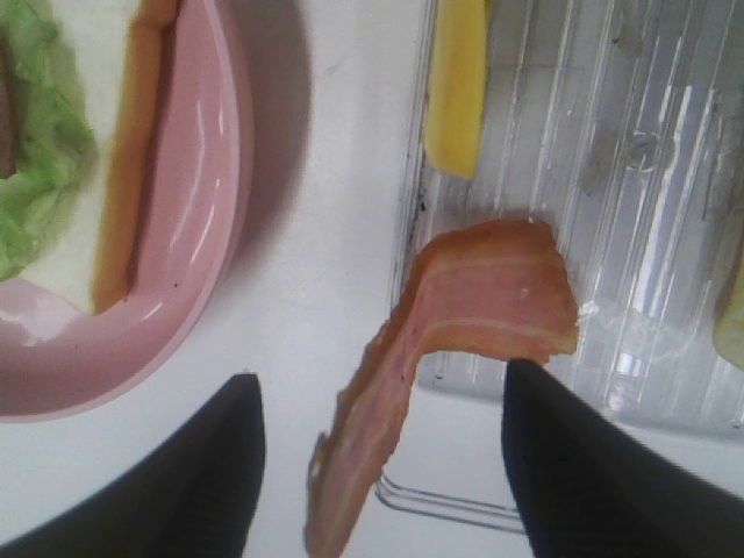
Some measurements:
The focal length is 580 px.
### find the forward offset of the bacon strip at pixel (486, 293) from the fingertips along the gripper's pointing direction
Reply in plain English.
The bacon strip at pixel (486, 293): 58 mm.

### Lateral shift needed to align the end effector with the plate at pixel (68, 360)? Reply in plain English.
108 mm to the left, more or less.

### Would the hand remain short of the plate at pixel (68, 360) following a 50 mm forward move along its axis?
Yes

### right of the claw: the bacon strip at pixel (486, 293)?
Yes

